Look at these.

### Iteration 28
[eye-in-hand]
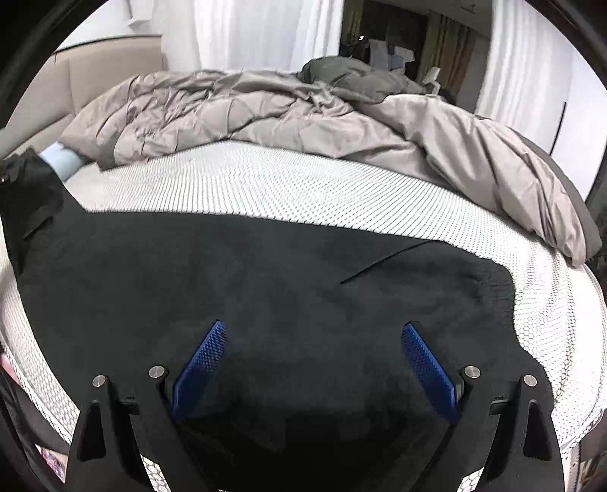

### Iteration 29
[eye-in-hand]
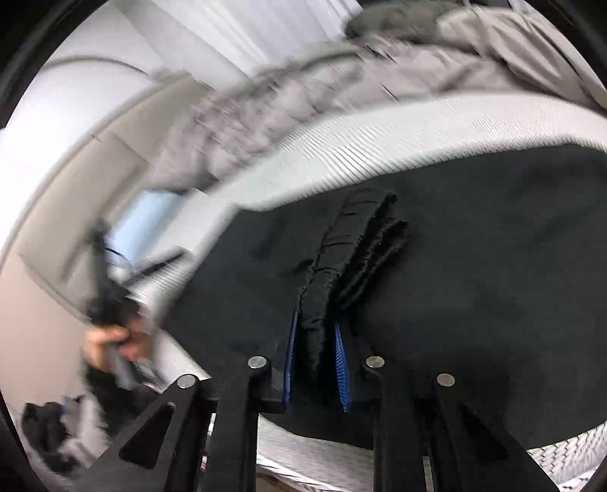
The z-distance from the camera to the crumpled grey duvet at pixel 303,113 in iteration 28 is 554 mm.
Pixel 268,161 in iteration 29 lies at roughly 586 mm from the camera.
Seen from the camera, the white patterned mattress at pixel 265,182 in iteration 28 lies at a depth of 396 mm.
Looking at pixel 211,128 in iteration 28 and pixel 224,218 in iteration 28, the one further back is pixel 211,128 in iteration 28.
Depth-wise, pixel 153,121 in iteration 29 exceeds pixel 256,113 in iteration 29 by 474 mm.
